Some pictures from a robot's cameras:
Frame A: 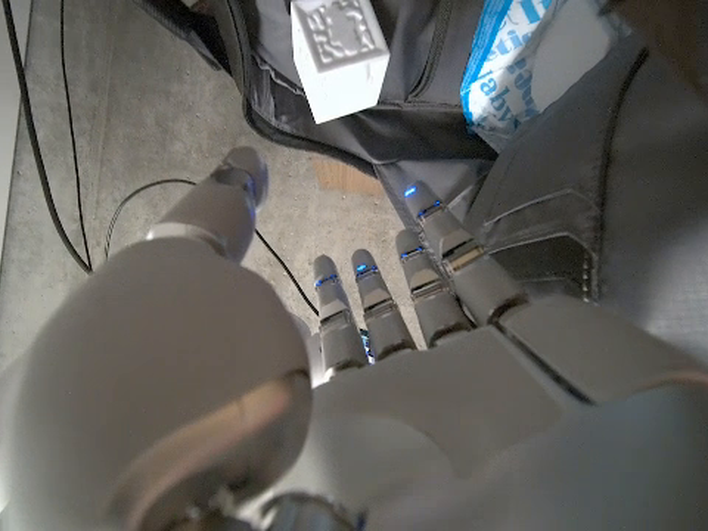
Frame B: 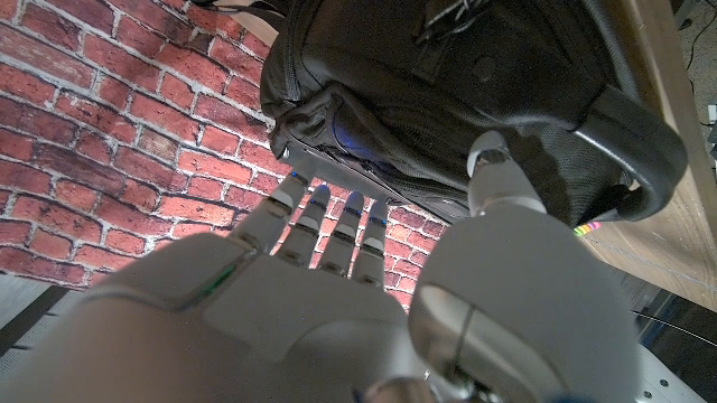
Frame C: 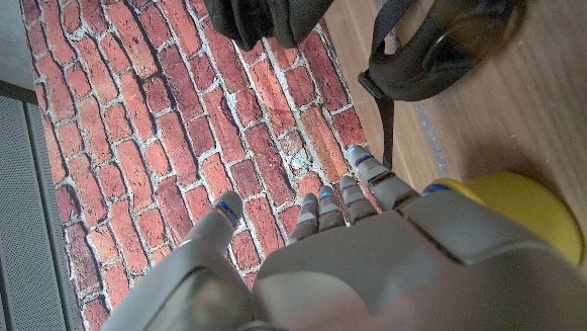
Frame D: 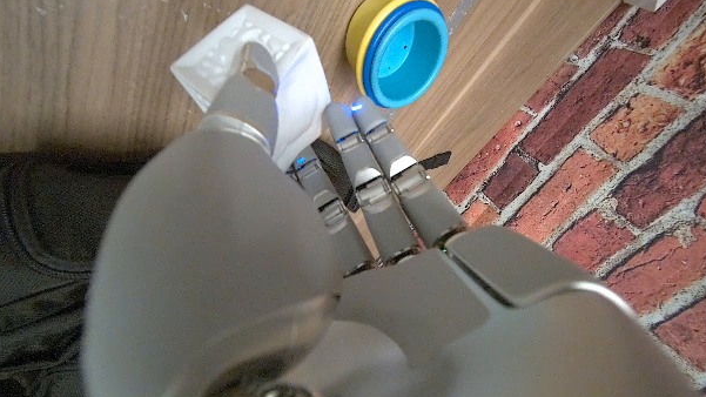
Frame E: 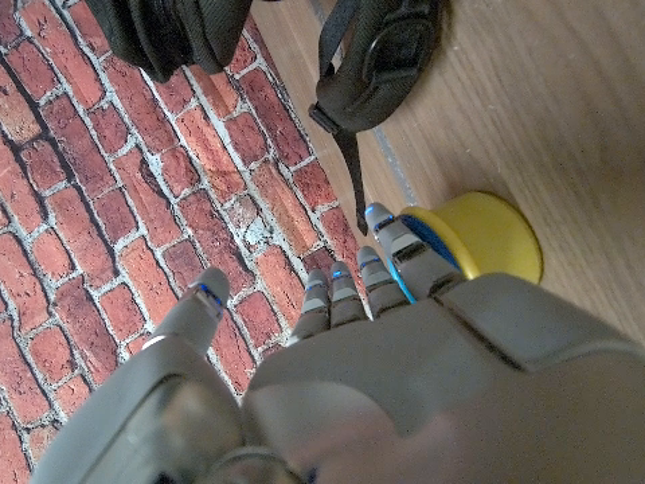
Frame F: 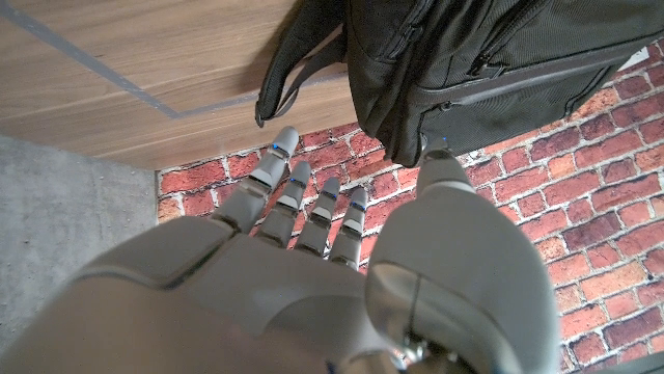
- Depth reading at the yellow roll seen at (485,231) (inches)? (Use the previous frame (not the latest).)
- About 6.8 inches.
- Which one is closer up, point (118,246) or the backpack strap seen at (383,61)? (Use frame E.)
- The backpack strap seen at (383,61), I think.
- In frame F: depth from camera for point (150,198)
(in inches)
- Looks like 24.7 inches.
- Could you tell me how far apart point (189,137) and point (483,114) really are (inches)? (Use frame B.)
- 29.5 inches or so.
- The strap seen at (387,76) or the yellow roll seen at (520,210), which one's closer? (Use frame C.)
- The yellow roll is closest.
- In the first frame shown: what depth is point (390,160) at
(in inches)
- Approximately 13.0 inches.
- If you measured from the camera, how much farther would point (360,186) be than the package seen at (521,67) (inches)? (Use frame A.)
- Close to 25.5 inches.
